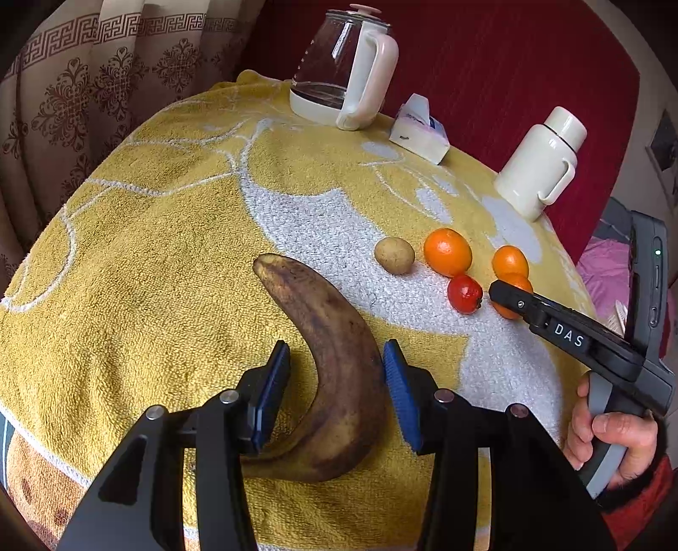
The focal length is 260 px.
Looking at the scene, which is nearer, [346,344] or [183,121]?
[346,344]

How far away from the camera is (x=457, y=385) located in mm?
144

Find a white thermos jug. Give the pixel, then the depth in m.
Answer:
[543, 163], 0.329 m

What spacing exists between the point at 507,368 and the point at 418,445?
0.152 metres

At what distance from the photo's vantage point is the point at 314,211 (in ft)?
0.666

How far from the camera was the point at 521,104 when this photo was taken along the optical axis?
0.628m

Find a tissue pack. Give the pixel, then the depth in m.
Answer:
[420,129], 0.338 m

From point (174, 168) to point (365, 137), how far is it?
265 mm

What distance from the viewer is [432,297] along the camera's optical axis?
0.186m

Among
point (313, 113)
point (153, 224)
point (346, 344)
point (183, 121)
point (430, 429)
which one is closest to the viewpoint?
point (430, 429)

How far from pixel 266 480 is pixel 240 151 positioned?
0.252 meters

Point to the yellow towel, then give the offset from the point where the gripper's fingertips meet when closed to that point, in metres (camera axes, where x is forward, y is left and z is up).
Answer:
(148, 276), offset (-0.010, 0.106, 0.037)

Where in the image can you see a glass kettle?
(339, 68)

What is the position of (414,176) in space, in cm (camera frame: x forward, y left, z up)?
(29.1, -9.6, 12.5)

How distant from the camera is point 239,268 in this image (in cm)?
14.8

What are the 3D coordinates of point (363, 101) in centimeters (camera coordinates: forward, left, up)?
(26.9, -3.4, 22.1)

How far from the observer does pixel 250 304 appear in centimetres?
13.6

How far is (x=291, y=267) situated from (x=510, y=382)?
0.182m

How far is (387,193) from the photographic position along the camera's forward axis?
256 millimetres

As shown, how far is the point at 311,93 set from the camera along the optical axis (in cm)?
30.7

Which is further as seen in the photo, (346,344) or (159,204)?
(159,204)
